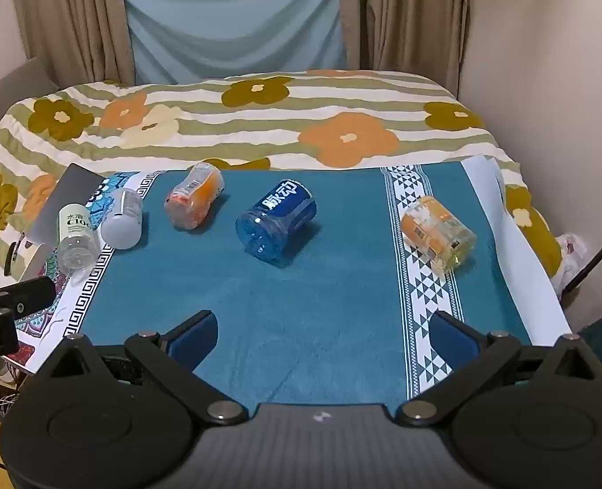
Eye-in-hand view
(1) How far is the blue cup at <278, 228> from where the picture was taken? Report lengths in cm.
Solution: 36.8 centimeters
(2) How far does pixel <278, 52> lie from the point of view of this shot? Report lengths in cm.
Solution: 147.8 centimeters
(3) What's the distance to pixel <83, 31> from the camera position? Report lengths in cm.
Solution: 111.1 centimeters
(4) nearer the camera? pixel <544, 329> or pixel <516, 44>
Solution: pixel <544, 329>
(5) Could you work out the distance between the blue cup at <278, 228> and pixel <544, 329>? Report lengths in cm.
Solution: 30.2 centimeters
(6) Find the distance between pixel <411, 342> and the camera. Report lengths in cm.
Solution: 31.9 centimeters
